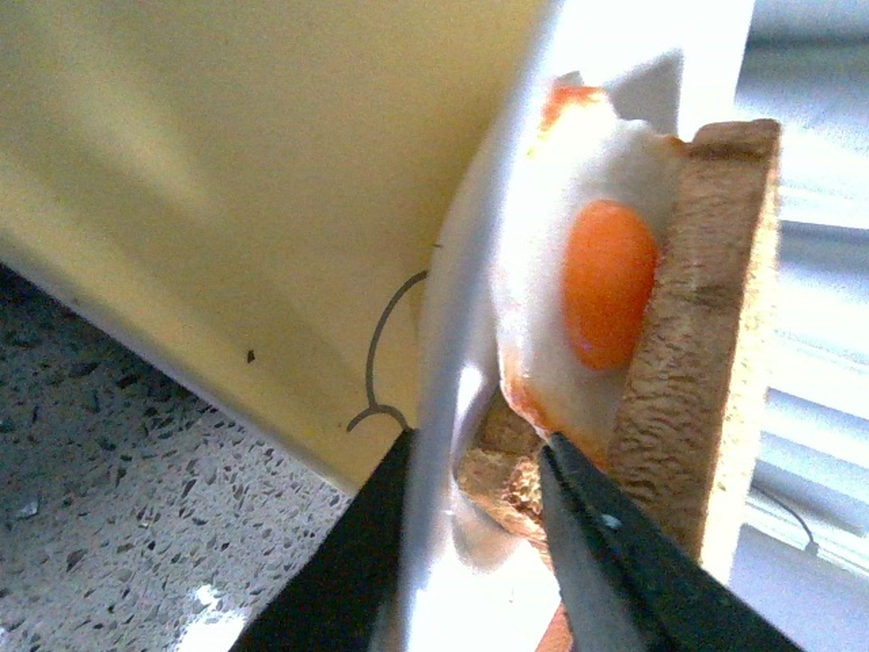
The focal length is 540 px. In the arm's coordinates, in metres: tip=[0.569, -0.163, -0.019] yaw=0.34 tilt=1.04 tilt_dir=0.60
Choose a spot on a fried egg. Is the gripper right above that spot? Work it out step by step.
Fried egg: at (589, 207)
Spot straight below the gripper: (359, 410)
Gap right in the picture ≈ 0.042 m
Gap up in the picture ≈ 0.043 m
Picture right, in the arm's axes = (cos(yaw), sin(yaw)) = (cos(0.34), sin(0.34)) = (0.943, 0.333)
Picture up, in the arm's axes = (-sin(yaw), cos(yaw)) = (-0.333, 0.943)
Move = gap right × picture right + gap up × picture up = 0.042 × (0.943, 0.333) + 0.043 × (-0.333, 0.943) = (0.025, 0.055) m
Target = tip + move = (0.569, -0.163) + (0.025, 0.055) = (0.594, -0.108) m
Length of the move = √(0.025² + 0.055²) = 0.060 m
Lined up (within 0.02 m)? 0.060 ≥ 0.02, so no
